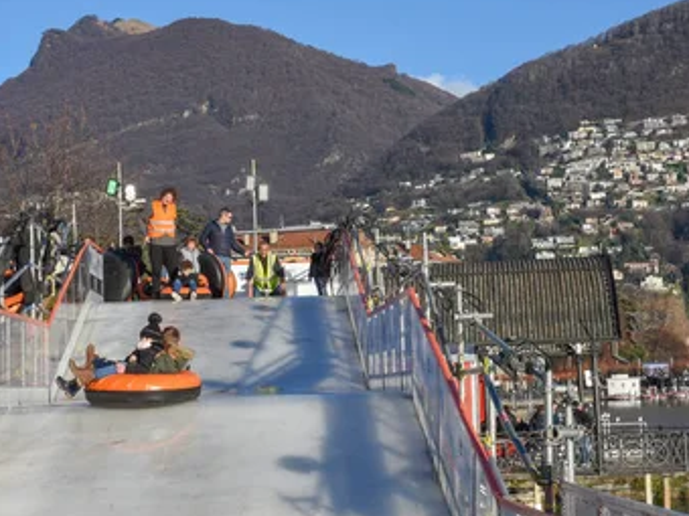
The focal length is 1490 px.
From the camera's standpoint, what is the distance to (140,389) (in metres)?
15.9

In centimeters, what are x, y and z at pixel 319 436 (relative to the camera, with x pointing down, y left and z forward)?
(179, 25, 1485)

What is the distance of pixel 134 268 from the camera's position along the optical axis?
28810 millimetres

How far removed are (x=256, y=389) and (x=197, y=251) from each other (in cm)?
926

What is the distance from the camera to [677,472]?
42.9 metres

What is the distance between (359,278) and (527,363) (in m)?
7.10

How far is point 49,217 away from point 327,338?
5643 mm

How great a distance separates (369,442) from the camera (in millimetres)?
14571

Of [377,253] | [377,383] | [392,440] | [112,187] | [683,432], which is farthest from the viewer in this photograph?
[683,432]

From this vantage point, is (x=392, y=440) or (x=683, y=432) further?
(x=683, y=432)

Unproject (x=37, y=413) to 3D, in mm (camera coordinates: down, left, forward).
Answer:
(1677, 3299, 15929)

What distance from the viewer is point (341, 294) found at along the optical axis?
26180 millimetres

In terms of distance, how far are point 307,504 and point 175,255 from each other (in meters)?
14.8

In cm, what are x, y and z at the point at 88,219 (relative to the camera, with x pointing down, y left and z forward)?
(-152, 1017, 5901)

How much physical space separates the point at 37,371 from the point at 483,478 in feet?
29.9

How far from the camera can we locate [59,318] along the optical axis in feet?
67.9

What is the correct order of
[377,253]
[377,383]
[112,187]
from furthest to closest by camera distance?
[112,187] > [377,253] > [377,383]

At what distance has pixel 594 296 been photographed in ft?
157

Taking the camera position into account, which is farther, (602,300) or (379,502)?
(602,300)

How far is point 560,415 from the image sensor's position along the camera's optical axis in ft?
123

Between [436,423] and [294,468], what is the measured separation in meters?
1.41

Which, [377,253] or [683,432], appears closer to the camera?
[377,253]

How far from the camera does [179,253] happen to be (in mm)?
27474
